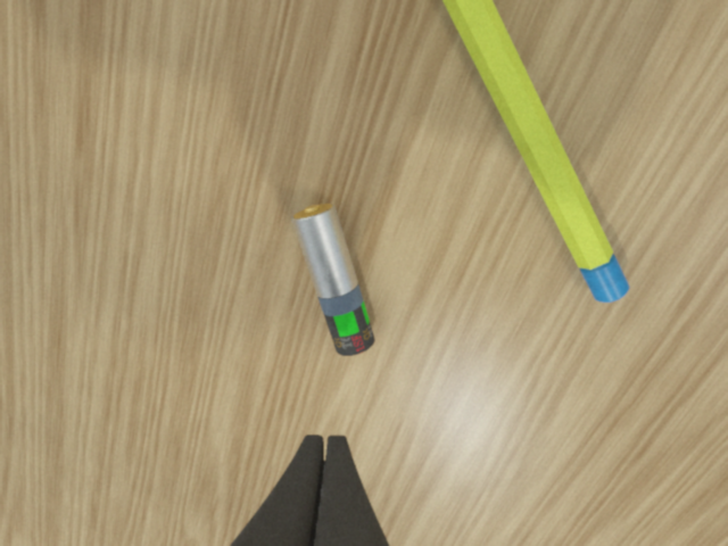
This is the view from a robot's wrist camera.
spatial distance the battery near (333,278) to the pencil near (538,145) (millimetres)	71
spatial distance the surface at (146,389) to the surface at (656,150) (millimetres)	205
spatial distance the surface at (196,55) to the surface at (0,473) (millimetres)	235
